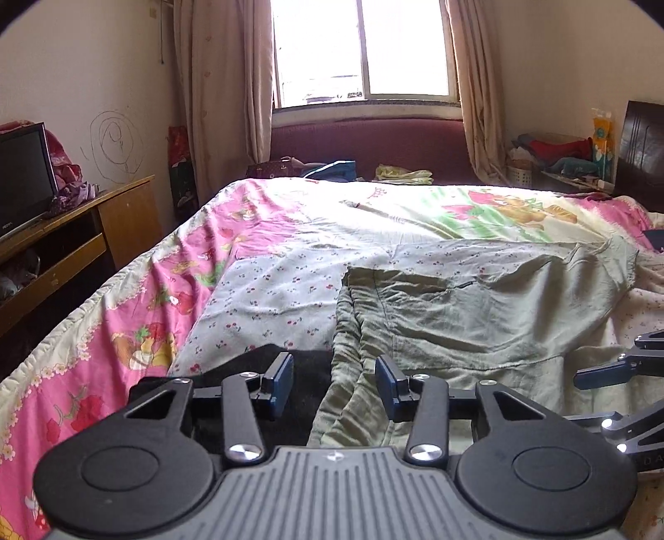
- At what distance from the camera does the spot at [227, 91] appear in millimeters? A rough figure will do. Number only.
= 1757
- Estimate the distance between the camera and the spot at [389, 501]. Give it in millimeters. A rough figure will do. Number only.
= 46
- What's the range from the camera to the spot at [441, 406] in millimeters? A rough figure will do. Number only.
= 81
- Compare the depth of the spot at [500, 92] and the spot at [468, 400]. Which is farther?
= spot at [500, 92]
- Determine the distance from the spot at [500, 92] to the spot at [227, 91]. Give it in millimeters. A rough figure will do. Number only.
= 1972
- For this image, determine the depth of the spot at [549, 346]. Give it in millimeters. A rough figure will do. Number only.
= 293
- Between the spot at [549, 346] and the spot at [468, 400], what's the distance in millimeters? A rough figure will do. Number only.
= 291
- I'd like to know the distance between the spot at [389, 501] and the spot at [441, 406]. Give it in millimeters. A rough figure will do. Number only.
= 41
